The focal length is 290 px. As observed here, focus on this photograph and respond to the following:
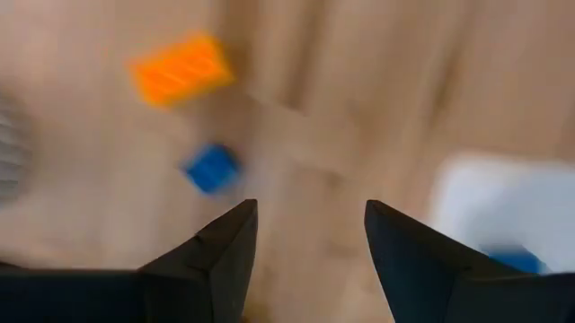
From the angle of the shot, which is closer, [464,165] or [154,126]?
[464,165]

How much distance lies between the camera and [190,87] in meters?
0.211

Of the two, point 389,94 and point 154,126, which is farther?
point 154,126

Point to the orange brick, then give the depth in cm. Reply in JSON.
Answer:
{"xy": [181, 68], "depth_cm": 20.5}

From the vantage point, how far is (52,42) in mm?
241

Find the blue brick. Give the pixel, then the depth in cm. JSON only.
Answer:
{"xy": [213, 168], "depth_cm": 22.6}

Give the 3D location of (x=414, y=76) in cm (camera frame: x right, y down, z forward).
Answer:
(9.1, -6.4, 21.1)

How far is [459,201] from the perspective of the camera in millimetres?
223

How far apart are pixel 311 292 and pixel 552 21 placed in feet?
0.879

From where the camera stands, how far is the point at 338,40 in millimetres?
213

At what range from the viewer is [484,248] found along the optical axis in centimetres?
22.8

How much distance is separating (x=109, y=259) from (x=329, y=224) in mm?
211

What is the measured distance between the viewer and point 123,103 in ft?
0.796

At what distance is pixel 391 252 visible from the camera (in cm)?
8.5

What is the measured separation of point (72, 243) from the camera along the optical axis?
0.905 feet

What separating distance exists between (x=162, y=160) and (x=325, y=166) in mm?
138

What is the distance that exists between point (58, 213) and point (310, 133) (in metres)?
0.248

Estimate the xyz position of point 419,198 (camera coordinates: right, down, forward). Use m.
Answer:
(0.101, 0.027, 0.227)
